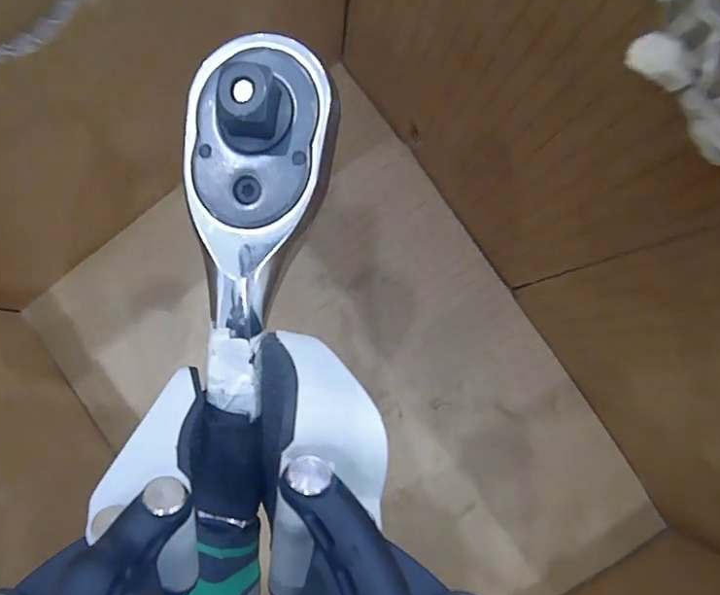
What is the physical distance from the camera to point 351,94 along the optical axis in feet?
0.820

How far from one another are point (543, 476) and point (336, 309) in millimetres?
129

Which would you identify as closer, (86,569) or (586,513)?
(86,569)

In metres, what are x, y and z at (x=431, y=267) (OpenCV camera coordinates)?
(0.034, -0.013, 0.248)

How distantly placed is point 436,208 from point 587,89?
0.108 meters

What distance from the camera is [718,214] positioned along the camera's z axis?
13.7 cm

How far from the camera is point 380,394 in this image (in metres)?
0.241

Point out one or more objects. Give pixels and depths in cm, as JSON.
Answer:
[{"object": "ratchet wrench", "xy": [257, 127], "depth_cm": 9.1}]

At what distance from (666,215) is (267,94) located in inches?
4.73

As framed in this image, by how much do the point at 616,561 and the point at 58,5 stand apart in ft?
1.032

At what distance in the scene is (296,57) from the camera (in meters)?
0.096

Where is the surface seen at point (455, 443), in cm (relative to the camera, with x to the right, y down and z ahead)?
(4.6, 7.3, 24.2)

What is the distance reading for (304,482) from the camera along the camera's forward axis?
0.252 ft

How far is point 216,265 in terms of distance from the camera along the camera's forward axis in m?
0.097

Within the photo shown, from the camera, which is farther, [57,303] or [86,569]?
[57,303]

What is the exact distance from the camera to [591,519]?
24.5 cm

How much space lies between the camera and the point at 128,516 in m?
0.070

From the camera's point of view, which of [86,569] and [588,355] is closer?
[86,569]
